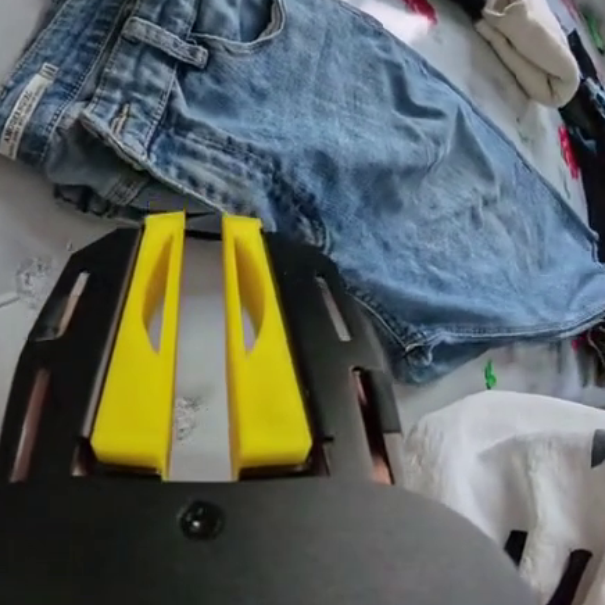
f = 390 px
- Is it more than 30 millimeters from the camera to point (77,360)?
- Yes.
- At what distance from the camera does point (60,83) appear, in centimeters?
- Close to 16.6 centimeters.
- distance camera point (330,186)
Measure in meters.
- The depth is 0.255 meters.
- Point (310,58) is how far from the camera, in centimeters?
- That's 27.2 centimeters.
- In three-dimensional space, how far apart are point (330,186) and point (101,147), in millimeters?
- My estimate is 148 millimeters.
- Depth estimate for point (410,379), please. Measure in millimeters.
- The camera is 365 millimeters from point (410,379).
